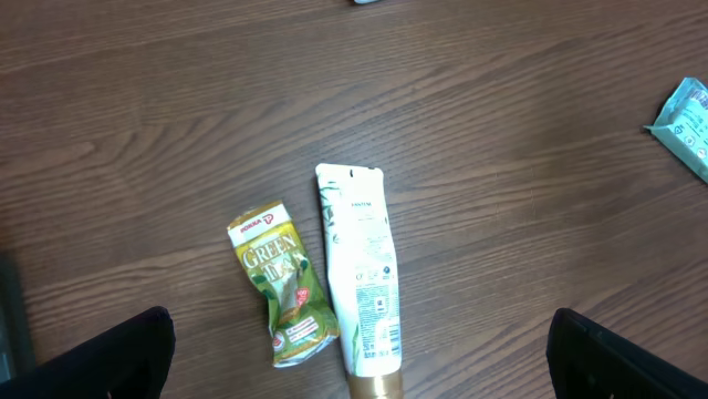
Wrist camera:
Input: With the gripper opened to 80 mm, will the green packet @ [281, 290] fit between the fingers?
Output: yes
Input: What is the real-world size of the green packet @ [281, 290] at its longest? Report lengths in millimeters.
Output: 128 mm
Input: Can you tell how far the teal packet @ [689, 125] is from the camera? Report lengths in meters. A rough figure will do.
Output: 0.40 m
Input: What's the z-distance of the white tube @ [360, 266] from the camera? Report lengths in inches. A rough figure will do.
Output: 13 in
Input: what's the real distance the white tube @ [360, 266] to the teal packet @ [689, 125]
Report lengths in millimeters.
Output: 412 mm
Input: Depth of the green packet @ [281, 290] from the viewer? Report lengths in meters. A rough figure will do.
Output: 0.30 m
